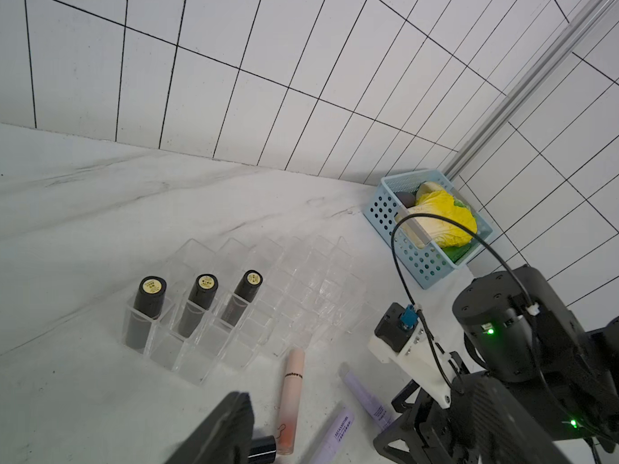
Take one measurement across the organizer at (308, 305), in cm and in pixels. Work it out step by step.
Actual span ≈ 31.5 cm
Opposite edges: (122, 335), (354, 261)
Span in pixels = √((354 - 122)² + (335 - 261)²) = 244 px
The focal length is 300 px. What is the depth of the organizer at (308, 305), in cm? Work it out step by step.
Distance from the camera = focal length · actual span / span in pixels = 300 · 31.5 / 244 = 38.7 cm
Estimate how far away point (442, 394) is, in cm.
26.4
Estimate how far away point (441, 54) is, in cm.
55.1
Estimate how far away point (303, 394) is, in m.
0.326
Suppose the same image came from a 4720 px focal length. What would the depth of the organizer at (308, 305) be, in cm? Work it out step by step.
Distance from the camera = focal length · actual span / span in pixels = 4720 · 31.5 / 244 = 609.3 cm
